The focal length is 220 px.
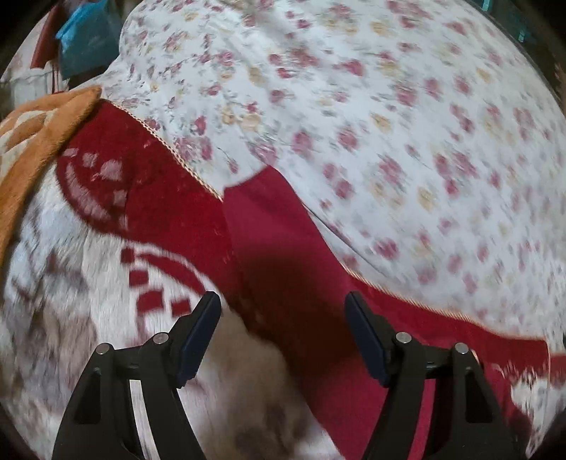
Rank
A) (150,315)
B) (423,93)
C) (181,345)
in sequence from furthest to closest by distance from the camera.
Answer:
(423,93)
(150,315)
(181,345)

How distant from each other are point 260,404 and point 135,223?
0.202 meters

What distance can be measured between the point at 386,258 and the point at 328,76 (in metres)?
0.243

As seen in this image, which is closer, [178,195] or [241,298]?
[241,298]

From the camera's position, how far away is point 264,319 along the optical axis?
0.182 m

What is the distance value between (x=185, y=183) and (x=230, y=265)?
4.34 inches

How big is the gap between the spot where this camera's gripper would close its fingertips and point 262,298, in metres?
0.074

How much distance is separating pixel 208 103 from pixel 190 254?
188mm

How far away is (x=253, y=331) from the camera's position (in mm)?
173

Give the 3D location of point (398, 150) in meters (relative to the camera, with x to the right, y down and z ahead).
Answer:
(0.138, -0.103, 0.219)

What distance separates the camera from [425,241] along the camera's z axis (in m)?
0.234

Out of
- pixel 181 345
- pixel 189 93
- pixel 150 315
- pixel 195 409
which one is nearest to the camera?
pixel 181 345

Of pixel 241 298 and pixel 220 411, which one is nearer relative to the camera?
pixel 220 411

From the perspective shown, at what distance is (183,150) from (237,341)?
0.776ft

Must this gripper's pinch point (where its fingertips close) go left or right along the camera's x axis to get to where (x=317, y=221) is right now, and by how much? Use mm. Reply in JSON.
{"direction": "right", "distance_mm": 40}

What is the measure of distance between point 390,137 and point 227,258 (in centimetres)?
23.5

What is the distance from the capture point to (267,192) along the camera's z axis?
9.30 inches

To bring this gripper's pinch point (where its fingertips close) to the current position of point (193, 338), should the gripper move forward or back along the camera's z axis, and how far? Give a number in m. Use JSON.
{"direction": "back", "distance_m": 0.054}

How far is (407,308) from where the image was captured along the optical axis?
25.8cm

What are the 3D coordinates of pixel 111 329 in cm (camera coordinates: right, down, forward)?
(-15.3, 8.2, 13.6)

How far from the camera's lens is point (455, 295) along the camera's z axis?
0.250m

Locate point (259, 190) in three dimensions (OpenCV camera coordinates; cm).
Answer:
(-2.7, -5.2, 23.8)

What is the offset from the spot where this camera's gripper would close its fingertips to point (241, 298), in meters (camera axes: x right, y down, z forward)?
(-0.040, 0.023, 0.070)

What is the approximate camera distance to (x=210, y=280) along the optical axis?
0.205 m

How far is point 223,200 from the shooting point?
0.249m

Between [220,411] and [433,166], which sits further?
[433,166]

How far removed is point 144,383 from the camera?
47mm
